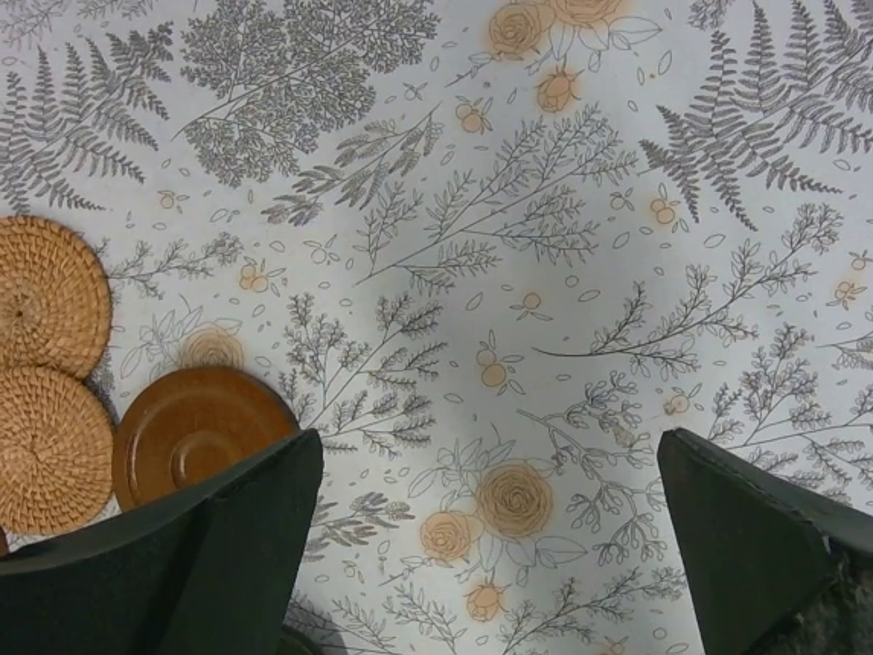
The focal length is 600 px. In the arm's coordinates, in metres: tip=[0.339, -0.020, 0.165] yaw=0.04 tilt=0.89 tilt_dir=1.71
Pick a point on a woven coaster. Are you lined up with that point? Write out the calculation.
Woven coaster: pixel (55, 302)
Spot straight below the gripper: (534, 409)
Error right in the picture ≈ -0.269 m
Error up in the picture ≈ 0.060 m
Picture right, in the arm's axes = (cos(yaw), sin(yaw)) = (cos(0.04), sin(0.04)) = (0.999, 0.040)
Picture up, in the arm's axes = (-sin(yaw), cos(yaw)) = (-0.040, 0.999)
Move = error right × picture right + error up × picture up = -0.269 × (0.999, 0.040) + 0.060 × (-0.040, 0.999) = (-0.271, 0.049) m
Target = tip + move = (0.339, -0.020) + (-0.271, 0.049) = (0.068, 0.029) m
Length of the move = √((-0.271)² + 0.049²) = 0.275 m
Lined up (within 0.02 m)? 0.275 ≥ 0.02, so no
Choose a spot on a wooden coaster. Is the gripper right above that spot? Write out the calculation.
Wooden coaster: pixel (201, 419)
Spot straight below the gripper: (534, 409)
Error right in the picture ≈ -0.178 m
Error up in the picture ≈ -0.006 m
Picture right, in the arm's axes = (cos(yaw), sin(yaw)) = (cos(0.04), sin(0.04)) = (0.999, 0.040)
Picture up, in the arm's axes = (-sin(yaw), cos(yaw)) = (-0.040, 0.999)
Move = error right × picture right + error up × picture up = -0.178 × (0.999, 0.040) + (-0.006) × (-0.040, 0.999) = (-0.178, -0.013) m
Target = tip + move = (0.339, -0.020) + (-0.178, -0.013) = (0.161, -0.033) m
Length of the move = √((-0.178)² + (-0.013)²) = 0.178 m
Lined up (within 0.02 m)? 0.178 ≥ 0.02, so no
